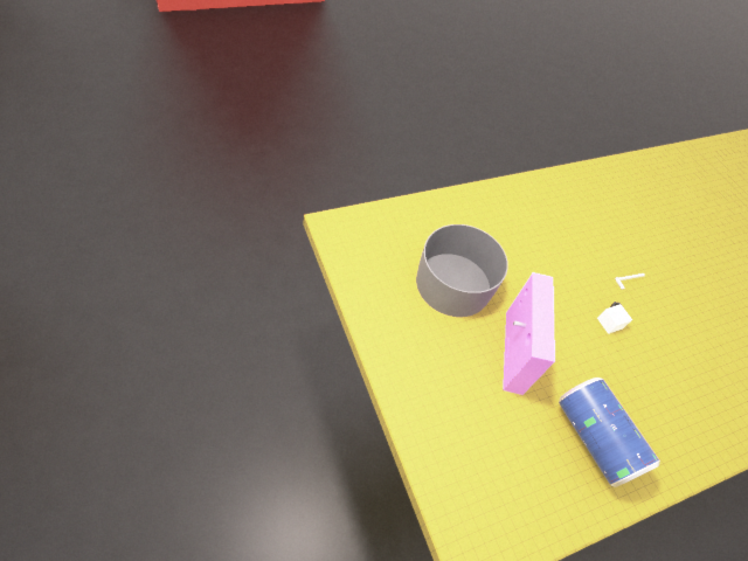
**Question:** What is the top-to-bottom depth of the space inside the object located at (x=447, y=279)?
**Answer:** 69 mm

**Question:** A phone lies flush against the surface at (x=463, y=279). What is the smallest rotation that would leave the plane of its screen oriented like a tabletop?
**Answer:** 0°

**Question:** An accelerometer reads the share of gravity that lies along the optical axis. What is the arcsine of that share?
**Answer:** 55°

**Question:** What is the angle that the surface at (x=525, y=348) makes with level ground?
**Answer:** 89°

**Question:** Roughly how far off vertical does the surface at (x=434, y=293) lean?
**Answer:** 2°

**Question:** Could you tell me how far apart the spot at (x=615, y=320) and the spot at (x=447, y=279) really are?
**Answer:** 257 mm

